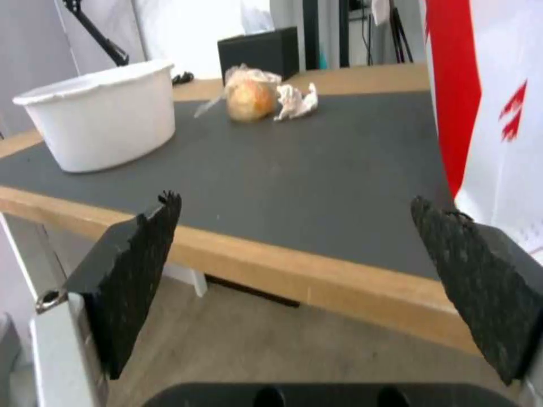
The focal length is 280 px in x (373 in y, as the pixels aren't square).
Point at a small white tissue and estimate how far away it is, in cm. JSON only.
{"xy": [297, 106], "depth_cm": 46.6}
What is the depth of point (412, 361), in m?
0.98
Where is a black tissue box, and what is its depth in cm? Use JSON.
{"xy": [270, 51], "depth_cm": 73.1}
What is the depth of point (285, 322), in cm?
117.2
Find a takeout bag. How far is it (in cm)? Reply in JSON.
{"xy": [483, 44], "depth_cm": 16.1}
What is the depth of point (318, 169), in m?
0.33
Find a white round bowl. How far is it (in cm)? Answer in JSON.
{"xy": [102, 119], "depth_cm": 38.0}
